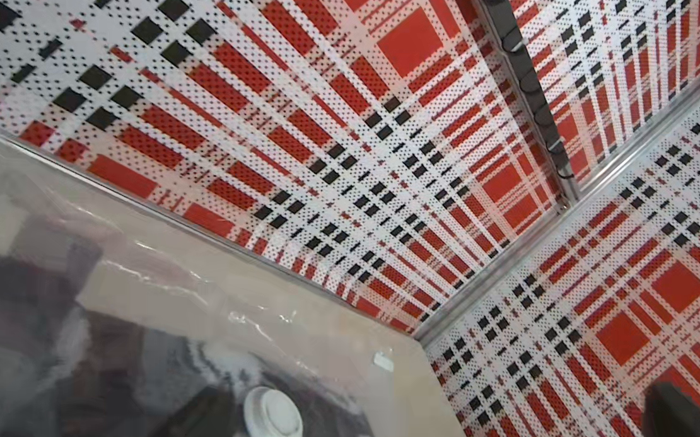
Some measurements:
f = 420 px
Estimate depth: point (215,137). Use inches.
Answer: 21.6 inches
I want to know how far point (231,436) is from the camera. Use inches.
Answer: 4.3 inches
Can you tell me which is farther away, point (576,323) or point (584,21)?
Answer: point (576,323)
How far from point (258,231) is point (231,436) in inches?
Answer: 22.6 inches
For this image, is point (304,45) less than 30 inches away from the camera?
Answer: yes
